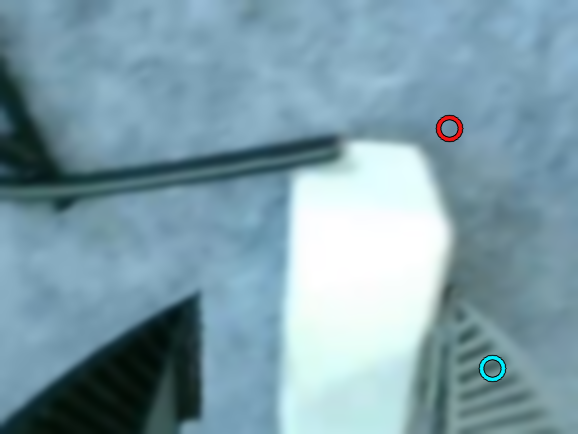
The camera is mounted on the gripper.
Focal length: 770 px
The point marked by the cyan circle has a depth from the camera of 10.7 centimeters.
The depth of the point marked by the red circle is 12.5 centimeters.
